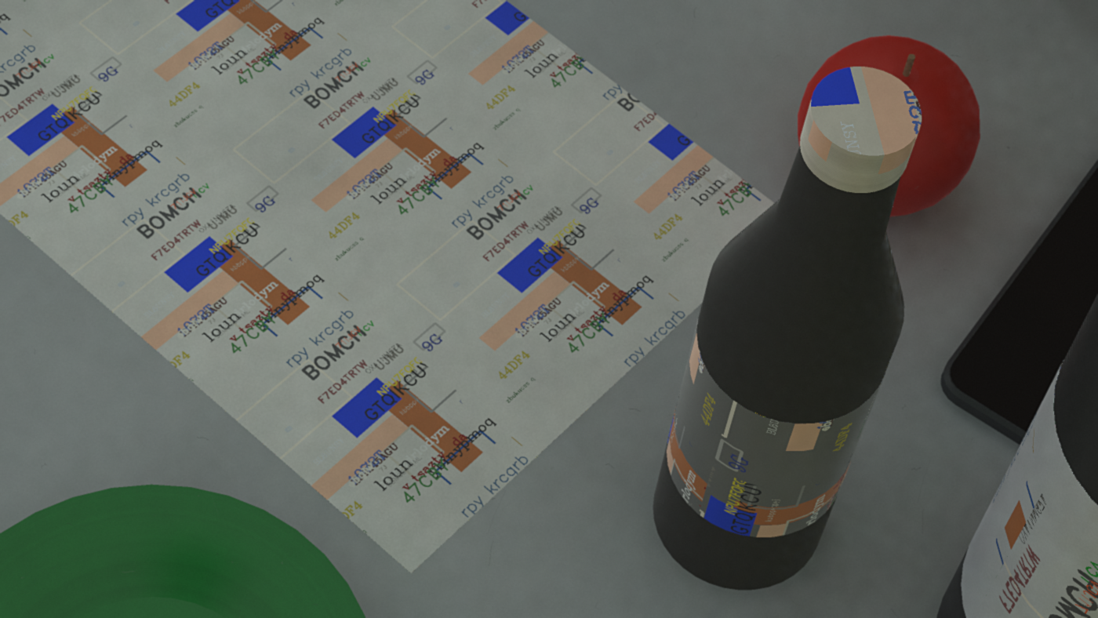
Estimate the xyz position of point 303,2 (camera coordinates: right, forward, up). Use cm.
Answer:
(-9.8, 92.5, 12.2)

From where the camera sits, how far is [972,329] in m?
0.859

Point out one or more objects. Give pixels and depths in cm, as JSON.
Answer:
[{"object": "bottle", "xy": [790, 347], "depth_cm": 67.8}]

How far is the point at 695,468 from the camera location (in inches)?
29.65

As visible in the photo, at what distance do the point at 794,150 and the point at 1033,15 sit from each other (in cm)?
12.8

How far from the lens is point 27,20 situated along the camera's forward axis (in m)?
0.909

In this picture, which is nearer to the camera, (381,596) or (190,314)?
(381,596)

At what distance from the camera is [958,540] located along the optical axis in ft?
2.685

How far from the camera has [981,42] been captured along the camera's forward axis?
37.13 inches

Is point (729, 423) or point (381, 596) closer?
point (729, 423)

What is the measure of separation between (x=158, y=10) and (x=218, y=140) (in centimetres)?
6.8

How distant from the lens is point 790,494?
0.744 meters

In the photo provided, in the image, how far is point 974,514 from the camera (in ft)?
2.705

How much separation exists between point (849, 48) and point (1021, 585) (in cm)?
24.2

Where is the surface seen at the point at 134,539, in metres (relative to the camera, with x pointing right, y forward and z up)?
(-0.138, 0.778, -0.077)

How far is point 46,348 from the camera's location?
2.725 feet

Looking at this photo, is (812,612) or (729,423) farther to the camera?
(812,612)
